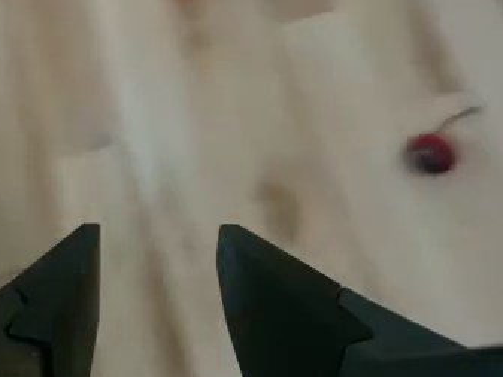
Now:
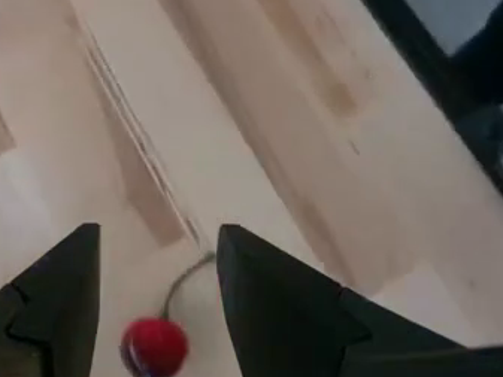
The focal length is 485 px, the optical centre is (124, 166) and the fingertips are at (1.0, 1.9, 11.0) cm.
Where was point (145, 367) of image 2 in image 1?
[420, 165]
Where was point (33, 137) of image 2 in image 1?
[351, 5]
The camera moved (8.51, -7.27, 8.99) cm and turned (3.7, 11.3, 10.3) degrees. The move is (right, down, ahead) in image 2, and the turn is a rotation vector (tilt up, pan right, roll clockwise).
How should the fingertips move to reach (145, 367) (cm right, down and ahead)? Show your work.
Match in image 1: (420, 165)
Lens distortion: small
Without the rotation = (420, 165) rotated by (-3.7, -11.3, -10.3) degrees = (300, 155)
Shift in y = 155 - 367 = -212 px
Pixels from centre = 155 - 166 = -11 px
Depth = (focal length * move down - pixels from centre * move ahead) / shift = (485 * (-7.27) - (-11) * 8.99) / (-212) = (-3525.95 - (-98.89)) / (-212) = -3427.06 / (-212) = 16.2 cm
Right of the camera = (x - centre x) * depth / focal length = (145 - 124) * 16.2 / 485 = 0.7 cm
Down from the camera = (y - centre y) * depth / focal length = (367 - 166) * 16.2 / 485 = 6.7 cm
From the fingertips = (right, down, depth) - fingertips = (0.7, 6.7, 16.2) - (1.0, 1.9, 11.0) = (-0.3, 4.8, 5.2) cm
Is that point where the fingertips would close? no
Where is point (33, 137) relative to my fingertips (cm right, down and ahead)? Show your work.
Match in image 1: (351, 5)
Lens distortion: small
Without the rotation = (351, 5) rotated by (-3.7, -11.3, -10.3) degrees = (214, 21)
Shift in x = 214 - 33 = 181 px
Pixels from centre = 214 - 124 = 90 px
Depth = (focal length * move right - pixels from centre * move ahead) / shift = (485 * 8.51 - 90 * 8.99) / 181 = (4127.35 - 809.1) / 181 = 3318.25 / 181 = 18.3 cm
Right of the camera = (x - centre x) * depth / focal length = (33 - 124) * 18.3 / 485 = -3.4 cm
Down from the camera = (y - centre y) * depth / focal length = (137 - 166) * 18.3 / 485 = -1.1 cm
From the fingertips = (right, down, depth) - fingertips = (-3.4, -1.1, 18.3) - (1.0, 1.9, 11.0) = (-4.4, -3.0, 7.3) cm
Is that point where the fingertips would close? no
